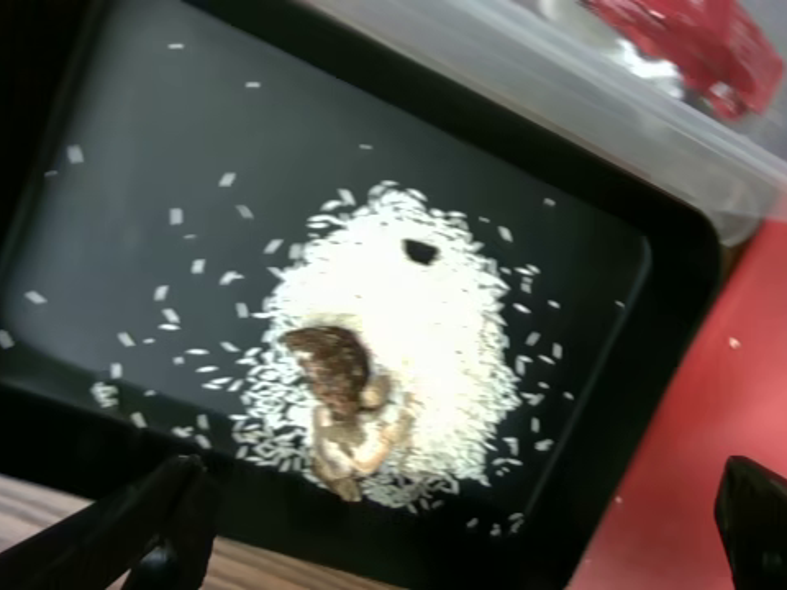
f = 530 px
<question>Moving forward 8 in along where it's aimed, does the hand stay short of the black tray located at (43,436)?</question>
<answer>No</answer>
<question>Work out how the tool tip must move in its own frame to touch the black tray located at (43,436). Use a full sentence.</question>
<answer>It's 6.4 in left, 2.5 in down and 3.4 in forward in the gripper's frame.</answer>
